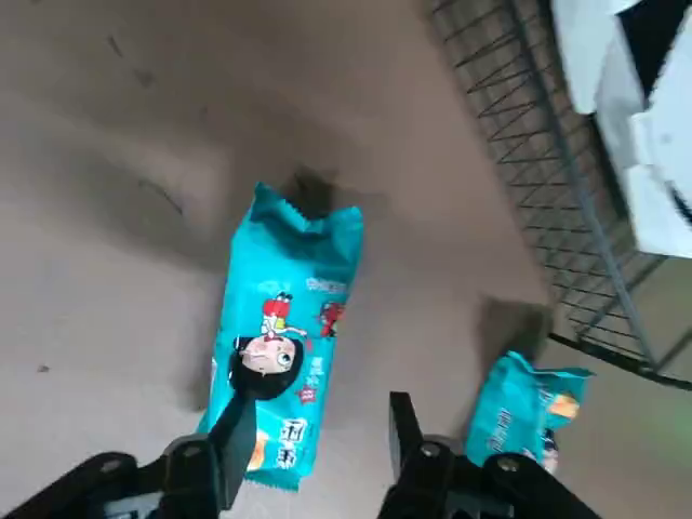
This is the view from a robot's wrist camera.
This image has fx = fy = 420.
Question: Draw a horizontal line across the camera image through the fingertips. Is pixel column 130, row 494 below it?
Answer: yes

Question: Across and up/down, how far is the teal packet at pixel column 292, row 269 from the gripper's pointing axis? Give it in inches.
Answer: 0.5 inches to the left, then 2.0 inches up

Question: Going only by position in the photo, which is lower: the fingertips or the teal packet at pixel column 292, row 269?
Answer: the fingertips

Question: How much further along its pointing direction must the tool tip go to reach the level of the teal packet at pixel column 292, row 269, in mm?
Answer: 14 millimeters

